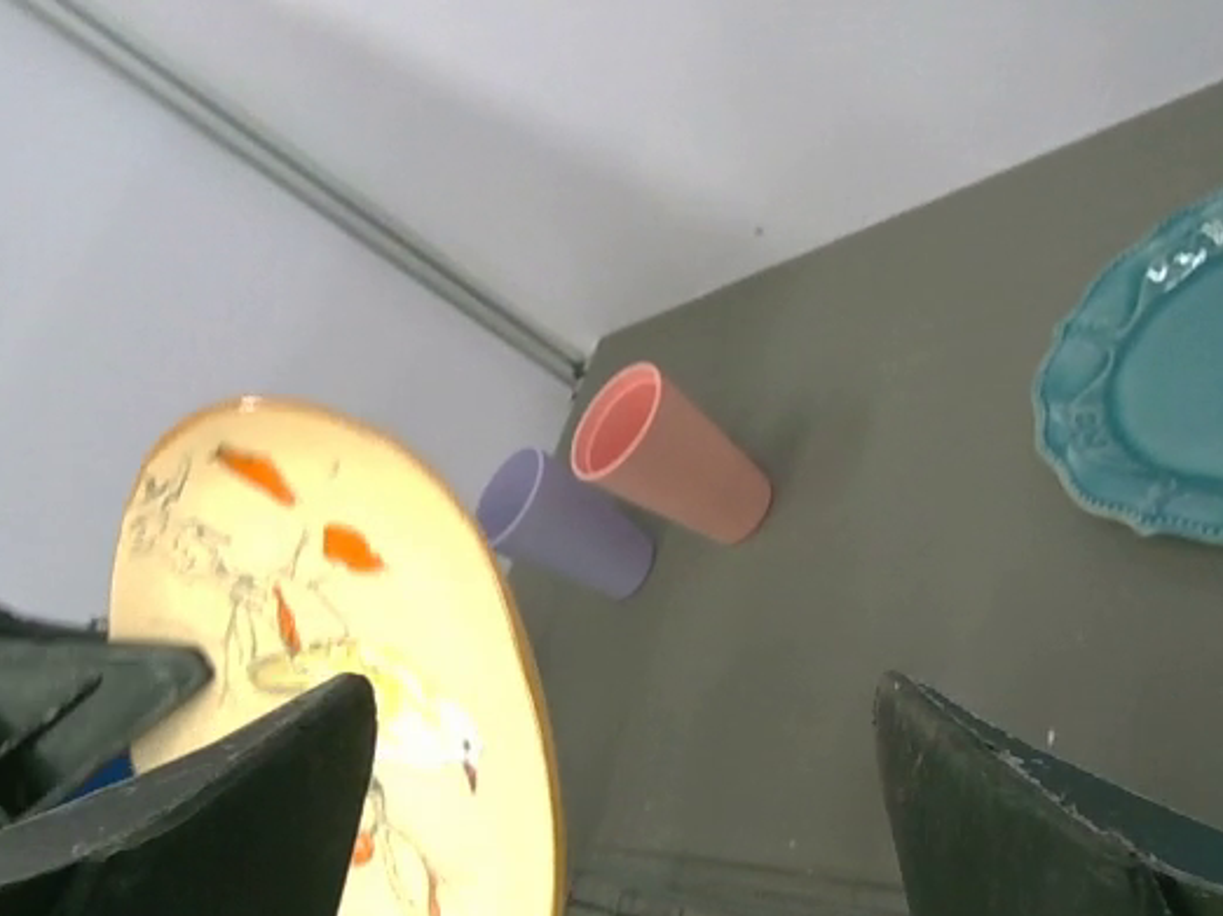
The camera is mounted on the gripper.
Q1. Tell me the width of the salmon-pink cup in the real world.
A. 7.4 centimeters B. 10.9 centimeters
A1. A.

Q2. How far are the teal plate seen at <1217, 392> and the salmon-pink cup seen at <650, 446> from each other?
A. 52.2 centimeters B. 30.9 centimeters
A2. B.

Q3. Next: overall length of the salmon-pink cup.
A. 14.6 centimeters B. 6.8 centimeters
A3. A.

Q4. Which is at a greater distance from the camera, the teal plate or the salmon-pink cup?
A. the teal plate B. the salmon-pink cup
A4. B.

